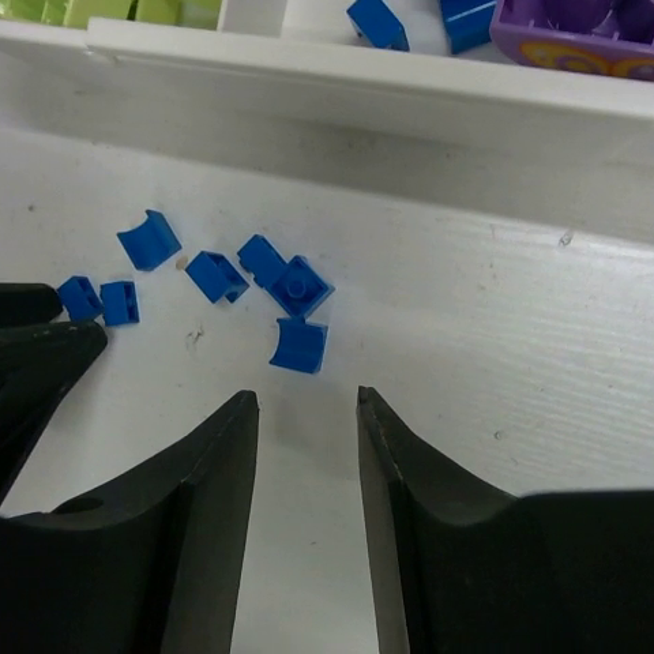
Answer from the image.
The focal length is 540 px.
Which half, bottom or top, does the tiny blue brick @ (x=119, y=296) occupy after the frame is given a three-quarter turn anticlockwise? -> top
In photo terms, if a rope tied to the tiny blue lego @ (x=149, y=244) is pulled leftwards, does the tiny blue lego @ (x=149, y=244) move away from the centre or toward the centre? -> away from the centre
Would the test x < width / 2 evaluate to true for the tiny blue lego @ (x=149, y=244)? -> yes
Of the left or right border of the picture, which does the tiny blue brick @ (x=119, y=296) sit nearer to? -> left
